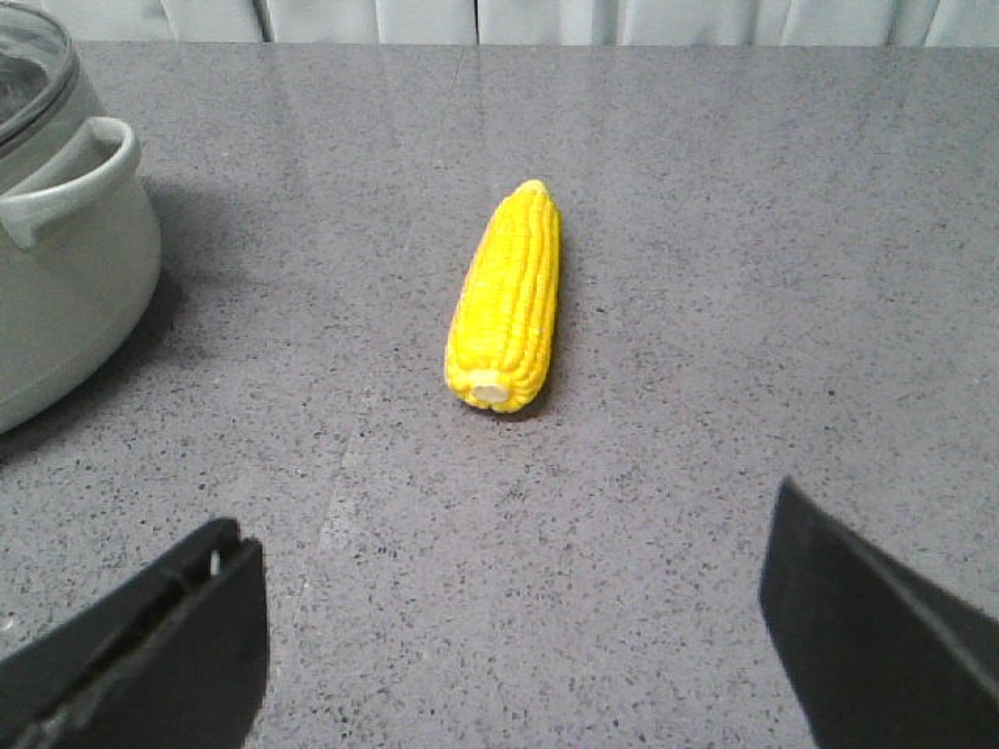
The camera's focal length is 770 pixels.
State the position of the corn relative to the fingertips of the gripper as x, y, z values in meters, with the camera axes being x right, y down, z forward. -0.002, -0.031, 0.240
